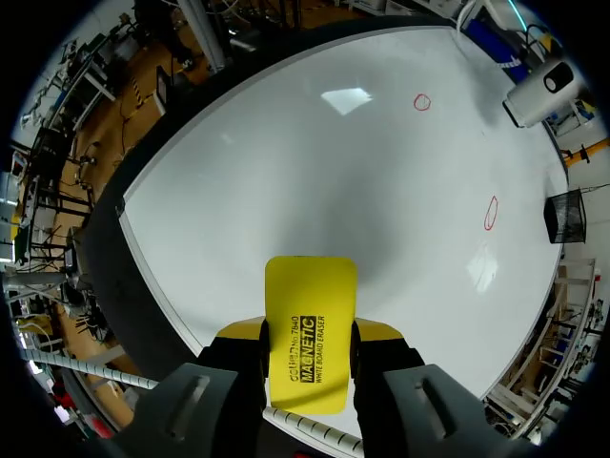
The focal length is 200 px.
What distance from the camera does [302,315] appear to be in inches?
3.54

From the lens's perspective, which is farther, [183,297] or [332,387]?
[183,297]

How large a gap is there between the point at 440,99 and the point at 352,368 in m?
0.305

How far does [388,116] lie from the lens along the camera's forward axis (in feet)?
0.581

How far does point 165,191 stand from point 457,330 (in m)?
0.354

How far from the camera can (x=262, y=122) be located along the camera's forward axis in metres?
0.177

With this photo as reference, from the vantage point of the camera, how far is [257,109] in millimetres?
179

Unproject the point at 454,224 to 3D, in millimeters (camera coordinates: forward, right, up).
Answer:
(167, 147, 9)

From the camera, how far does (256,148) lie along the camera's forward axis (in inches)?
6.88

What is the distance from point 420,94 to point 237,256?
28.2 cm

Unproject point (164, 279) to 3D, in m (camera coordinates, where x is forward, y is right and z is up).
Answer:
(0.165, -0.151, -0.047)

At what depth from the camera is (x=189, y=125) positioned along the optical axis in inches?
7.06

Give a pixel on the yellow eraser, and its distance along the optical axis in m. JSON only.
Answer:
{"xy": [310, 329], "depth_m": 0.088}

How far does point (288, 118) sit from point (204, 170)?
0.098 meters

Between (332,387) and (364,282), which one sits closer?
(332,387)

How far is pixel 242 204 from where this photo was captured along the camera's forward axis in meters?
0.170

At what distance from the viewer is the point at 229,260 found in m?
0.166
